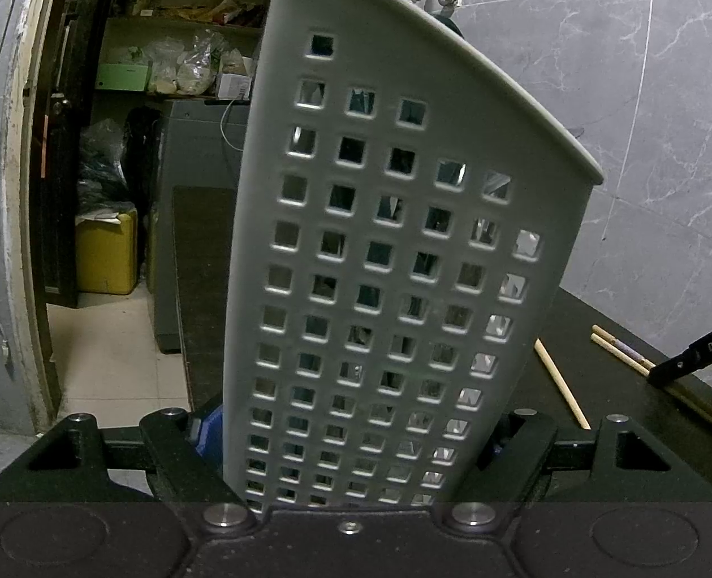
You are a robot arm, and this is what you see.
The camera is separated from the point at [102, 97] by 1612 mm.
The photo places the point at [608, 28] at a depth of 436 mm.
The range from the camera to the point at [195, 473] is 72 mm.
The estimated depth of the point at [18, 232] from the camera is 705 mm.
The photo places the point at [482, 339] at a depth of 98 mm.
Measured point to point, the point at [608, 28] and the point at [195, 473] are 670 mm apart.
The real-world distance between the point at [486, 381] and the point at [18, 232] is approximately 989 mm.
